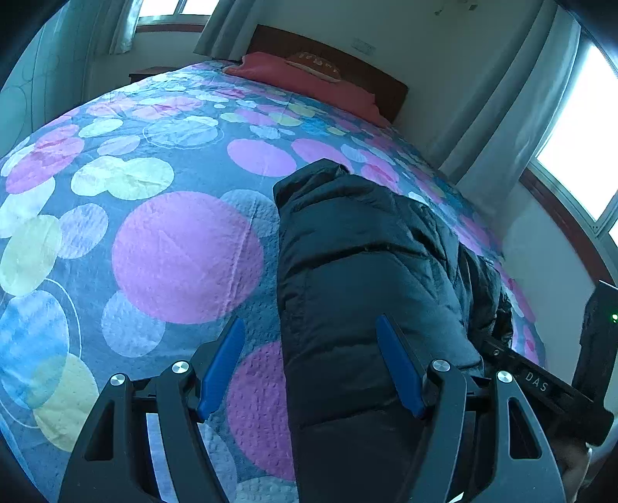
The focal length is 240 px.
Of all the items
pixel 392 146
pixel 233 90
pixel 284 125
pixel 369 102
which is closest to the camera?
pixel 284 125

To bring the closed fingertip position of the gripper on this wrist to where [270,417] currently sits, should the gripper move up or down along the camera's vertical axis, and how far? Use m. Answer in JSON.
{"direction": "down", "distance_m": 0.082}

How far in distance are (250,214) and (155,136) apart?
0.858 ft

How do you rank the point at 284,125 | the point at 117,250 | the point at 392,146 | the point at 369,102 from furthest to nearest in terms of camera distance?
the point at 369,102 → the point at 392,146 → the point at 284,125 → the point at 117,250

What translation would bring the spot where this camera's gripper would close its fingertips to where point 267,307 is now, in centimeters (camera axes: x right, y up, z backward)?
(-4.0, -0.8, -7.9)

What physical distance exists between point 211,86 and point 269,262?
0.816m

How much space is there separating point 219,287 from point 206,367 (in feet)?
0.451

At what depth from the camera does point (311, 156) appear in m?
0.476

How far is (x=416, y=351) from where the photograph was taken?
0.267 ft

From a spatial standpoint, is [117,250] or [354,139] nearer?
[117,250]

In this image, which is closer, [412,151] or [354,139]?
[354,139]

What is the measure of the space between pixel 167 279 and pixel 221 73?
4.176 ft

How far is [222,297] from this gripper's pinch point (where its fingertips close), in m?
0.102

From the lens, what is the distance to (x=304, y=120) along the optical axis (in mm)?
666

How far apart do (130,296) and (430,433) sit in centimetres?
21.2

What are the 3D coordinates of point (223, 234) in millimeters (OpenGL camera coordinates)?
(-95, 27, -242)

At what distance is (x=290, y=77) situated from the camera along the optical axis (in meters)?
1.001

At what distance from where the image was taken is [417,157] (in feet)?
3.413

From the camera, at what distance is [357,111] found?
113.6 cm

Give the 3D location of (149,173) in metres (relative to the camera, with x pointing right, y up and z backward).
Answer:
(-0.218, 0.117, -0.250)

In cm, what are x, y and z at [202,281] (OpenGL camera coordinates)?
(-9.7, -1.9, -19.6)

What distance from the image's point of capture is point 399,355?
0.085 meters

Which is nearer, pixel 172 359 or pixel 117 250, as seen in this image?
pixel 172 359

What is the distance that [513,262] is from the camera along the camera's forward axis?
62.7 centimetres

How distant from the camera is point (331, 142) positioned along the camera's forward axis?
0.605 m

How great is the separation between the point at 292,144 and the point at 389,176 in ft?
0.945

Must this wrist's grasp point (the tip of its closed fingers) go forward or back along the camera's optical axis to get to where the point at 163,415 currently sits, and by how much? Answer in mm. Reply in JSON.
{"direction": "back", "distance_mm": 84}
